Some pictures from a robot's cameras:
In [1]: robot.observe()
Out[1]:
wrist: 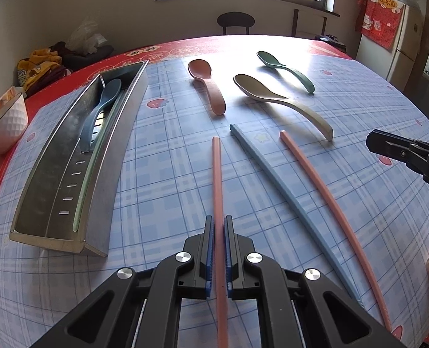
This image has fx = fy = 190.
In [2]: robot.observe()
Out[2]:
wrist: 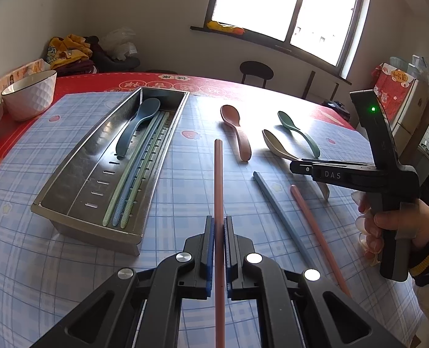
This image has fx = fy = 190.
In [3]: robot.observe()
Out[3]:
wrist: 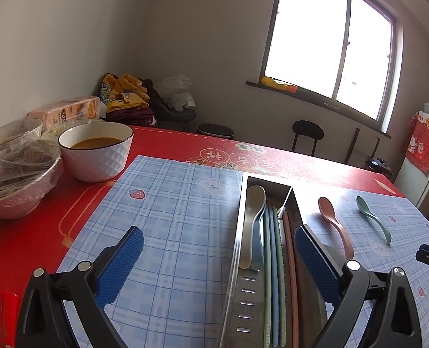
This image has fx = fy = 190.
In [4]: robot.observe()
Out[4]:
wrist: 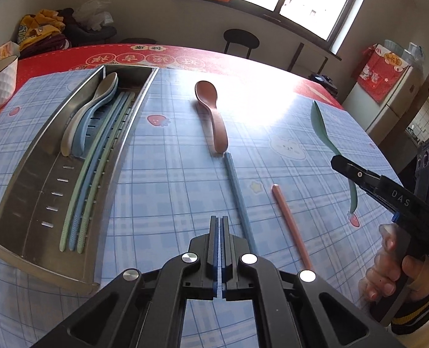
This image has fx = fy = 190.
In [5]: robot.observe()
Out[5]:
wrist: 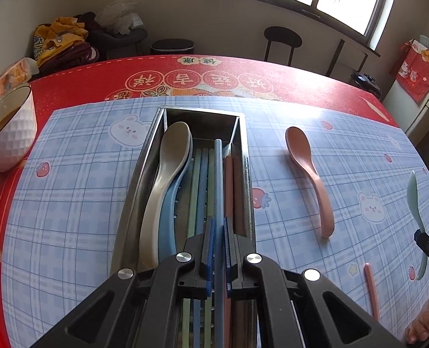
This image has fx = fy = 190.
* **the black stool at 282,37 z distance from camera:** 870 mm
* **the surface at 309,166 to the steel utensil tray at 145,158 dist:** 182 mm
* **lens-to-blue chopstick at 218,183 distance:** 130 mm
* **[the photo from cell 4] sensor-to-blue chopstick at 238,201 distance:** 182 mm
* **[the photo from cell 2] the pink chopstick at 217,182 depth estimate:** 148 mm
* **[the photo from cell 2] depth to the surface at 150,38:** 951 mm
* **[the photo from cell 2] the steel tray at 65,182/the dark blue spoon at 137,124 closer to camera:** the steel tray
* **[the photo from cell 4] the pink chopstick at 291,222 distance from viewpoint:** 177 mm
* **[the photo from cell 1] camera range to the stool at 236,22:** 930 mm
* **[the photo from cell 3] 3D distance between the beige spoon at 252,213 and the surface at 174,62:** 1174 mm
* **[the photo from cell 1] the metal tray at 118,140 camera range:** 155 mm
